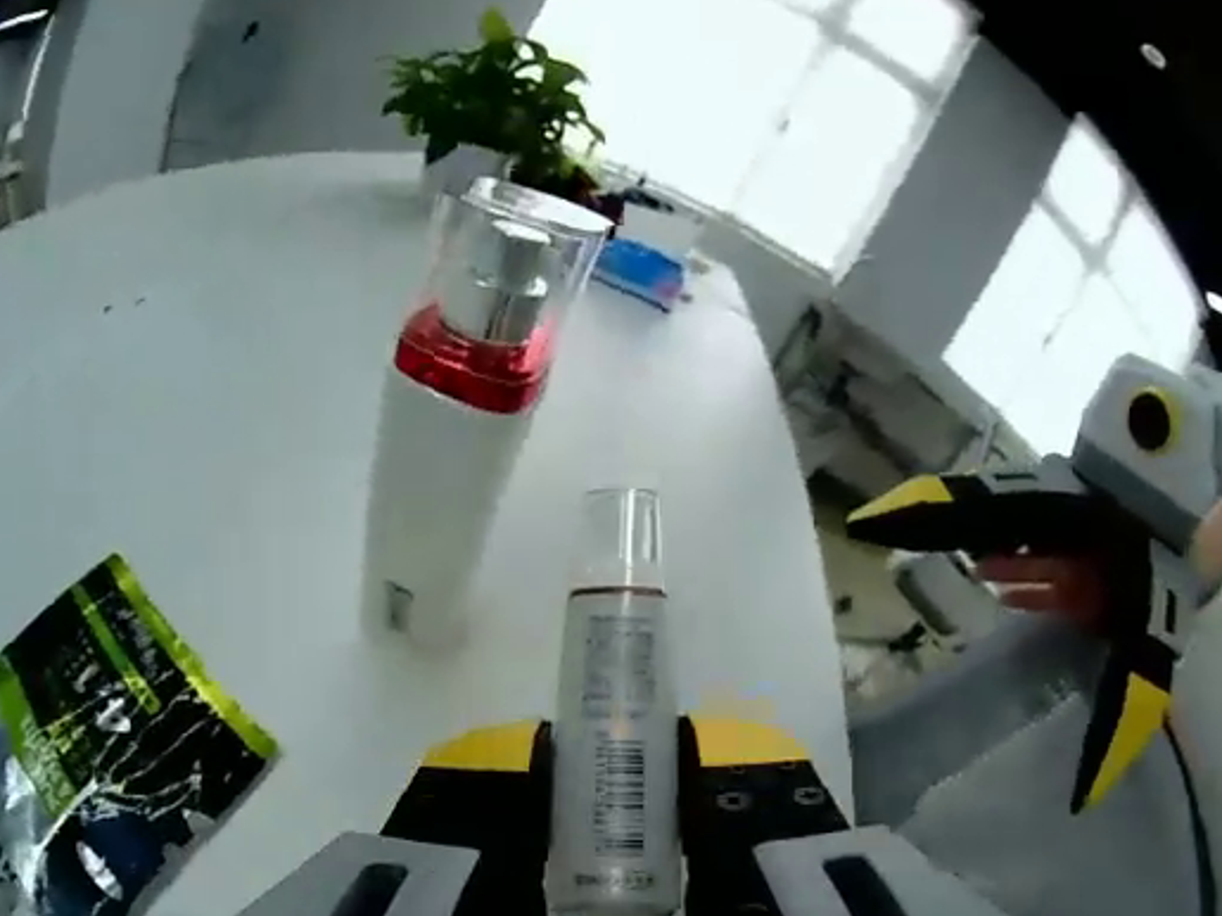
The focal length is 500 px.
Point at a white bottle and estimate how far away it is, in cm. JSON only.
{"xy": [613, 848], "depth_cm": 8.1}
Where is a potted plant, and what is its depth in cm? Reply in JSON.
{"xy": [492, 105], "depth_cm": 56.6}
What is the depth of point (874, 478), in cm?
209.5
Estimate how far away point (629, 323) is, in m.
0.591
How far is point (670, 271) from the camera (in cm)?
66.7
